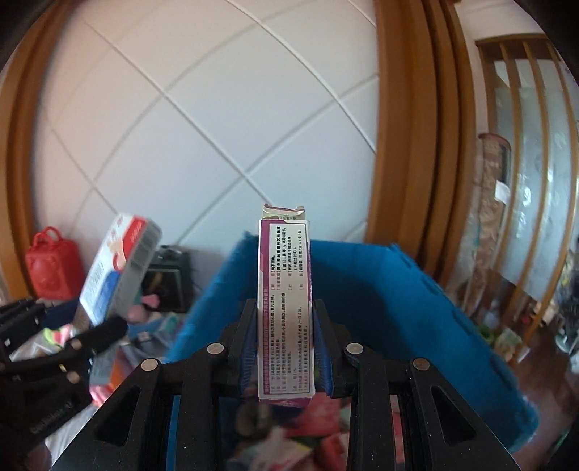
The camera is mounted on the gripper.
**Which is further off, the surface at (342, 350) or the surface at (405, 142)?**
surface at (405, 142)

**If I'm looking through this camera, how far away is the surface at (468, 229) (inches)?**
29.7

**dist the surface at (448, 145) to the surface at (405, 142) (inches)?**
7.8

